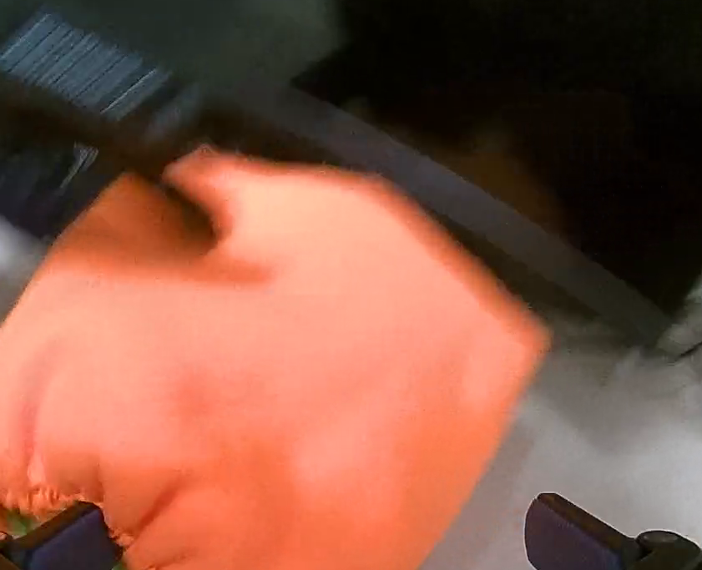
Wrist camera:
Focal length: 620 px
Point 568,123 is at a depth of 23.6cm.
The distance from point 292,46 to point 568,123 is 12.5cm.
Straight-line distance, point 115,494 to point 606,209: 20.9cm.
The range from the camera to point 115,494 is 12.6cm.
From where the picture was taken, point 693,219 is about 22.5cm away.
Of the two, point 563,519 and point 664,430, the farther is point 664,430.
Seen from the camera, point 606,209 lies at a depth of 24.0cm.
